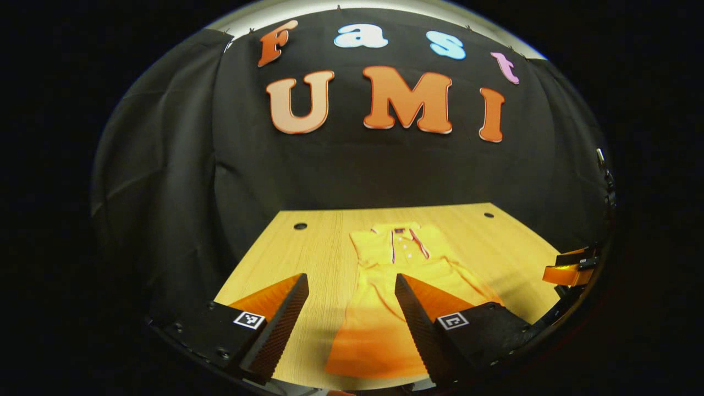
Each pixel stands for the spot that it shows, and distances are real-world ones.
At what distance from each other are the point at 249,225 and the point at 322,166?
514mm

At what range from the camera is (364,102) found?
1.992 feet

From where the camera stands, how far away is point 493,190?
756mm

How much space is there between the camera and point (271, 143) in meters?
0.691

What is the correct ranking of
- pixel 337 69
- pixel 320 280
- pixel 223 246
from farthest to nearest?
pixel 223 246 → pixel 337 69 → pixel 320 280

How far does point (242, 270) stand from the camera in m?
0.411

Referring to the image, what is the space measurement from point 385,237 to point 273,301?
512mm

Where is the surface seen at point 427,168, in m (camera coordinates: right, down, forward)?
(0.336, -0.164, 0.718)

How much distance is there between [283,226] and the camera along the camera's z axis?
26.77 inches

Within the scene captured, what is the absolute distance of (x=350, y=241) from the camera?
57.8 centimetres

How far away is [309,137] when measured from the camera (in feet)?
2.239

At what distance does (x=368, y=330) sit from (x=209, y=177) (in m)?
0.911

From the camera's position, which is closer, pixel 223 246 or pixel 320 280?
pixel 320 280

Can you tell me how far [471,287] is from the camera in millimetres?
308

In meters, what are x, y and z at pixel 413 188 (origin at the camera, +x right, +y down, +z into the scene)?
(0.279, -0.060, 0.764)

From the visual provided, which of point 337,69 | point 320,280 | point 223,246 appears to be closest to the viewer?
point 320,280

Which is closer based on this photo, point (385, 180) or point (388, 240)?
point (388, 240)

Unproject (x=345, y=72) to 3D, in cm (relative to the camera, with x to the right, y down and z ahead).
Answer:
(-2.6, -61.1, 54.9)

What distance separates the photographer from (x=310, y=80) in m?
0.567

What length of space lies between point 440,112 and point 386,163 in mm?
364

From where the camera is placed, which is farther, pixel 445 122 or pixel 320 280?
pixel 445 122

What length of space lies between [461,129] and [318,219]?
79.9 centimetres

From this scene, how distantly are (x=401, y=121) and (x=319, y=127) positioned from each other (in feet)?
1.115
